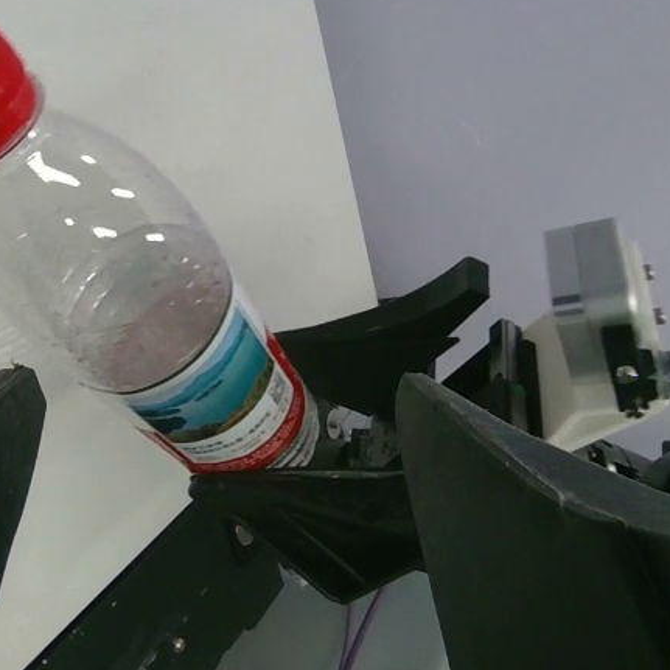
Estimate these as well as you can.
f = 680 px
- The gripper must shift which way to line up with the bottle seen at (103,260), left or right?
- Left.
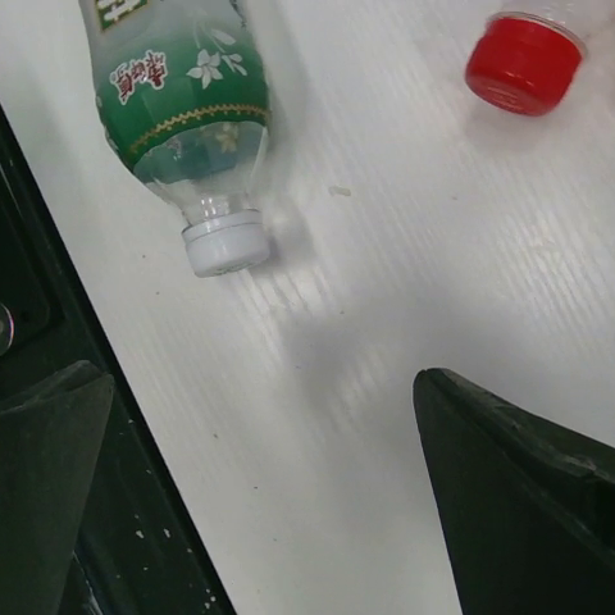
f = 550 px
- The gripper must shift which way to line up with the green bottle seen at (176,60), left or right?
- Left.
